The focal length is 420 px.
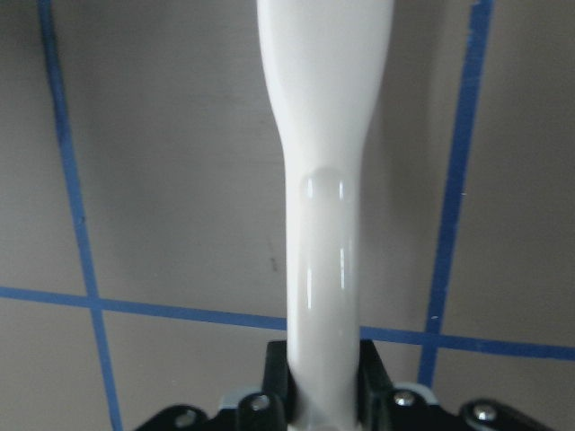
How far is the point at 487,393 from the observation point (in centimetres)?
26.6

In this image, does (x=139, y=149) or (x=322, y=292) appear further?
(x=139, y=149)

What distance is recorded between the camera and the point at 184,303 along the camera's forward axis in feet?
0.951

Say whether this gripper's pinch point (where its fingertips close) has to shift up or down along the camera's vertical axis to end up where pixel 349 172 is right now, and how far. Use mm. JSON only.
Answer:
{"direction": "up", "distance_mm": 73}

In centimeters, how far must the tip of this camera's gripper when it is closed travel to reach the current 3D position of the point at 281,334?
12.7

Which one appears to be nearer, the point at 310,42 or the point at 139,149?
the point at 310,42

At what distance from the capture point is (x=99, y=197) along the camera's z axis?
275 mm

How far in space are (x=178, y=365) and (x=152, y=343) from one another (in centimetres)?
2.5

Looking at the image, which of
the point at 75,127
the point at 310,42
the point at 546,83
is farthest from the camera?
the point at 75,127

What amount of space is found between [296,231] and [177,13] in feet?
0.520

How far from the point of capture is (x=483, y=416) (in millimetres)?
103

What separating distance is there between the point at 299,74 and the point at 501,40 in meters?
0.127

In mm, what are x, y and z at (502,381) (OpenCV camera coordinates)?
(132, 106, 261)

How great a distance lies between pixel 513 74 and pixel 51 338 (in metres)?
0.364

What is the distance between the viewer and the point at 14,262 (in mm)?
308

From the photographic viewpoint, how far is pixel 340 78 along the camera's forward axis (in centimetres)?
12.8

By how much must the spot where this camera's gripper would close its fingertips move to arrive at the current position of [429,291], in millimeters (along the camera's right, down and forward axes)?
(72, -13, 91)

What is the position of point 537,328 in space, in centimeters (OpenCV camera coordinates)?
(14.5, 6.8, 24.5)

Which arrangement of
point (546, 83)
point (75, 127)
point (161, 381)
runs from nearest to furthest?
1. point (546, 83)
2. point (75, 127)
3. point (161, 381)

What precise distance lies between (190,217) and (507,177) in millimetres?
187

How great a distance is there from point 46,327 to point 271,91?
292 millimetres

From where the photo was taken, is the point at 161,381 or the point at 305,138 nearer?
the point at 305,138

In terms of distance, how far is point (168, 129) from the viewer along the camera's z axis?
0.249m

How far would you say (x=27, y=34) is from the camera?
0.247 meters

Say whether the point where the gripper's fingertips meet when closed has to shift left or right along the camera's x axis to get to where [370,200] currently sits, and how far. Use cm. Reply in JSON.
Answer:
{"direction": "right", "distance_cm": 3.4}

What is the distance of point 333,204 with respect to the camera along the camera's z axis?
132 millimetres

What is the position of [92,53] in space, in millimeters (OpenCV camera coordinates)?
(-117, -93, 242)
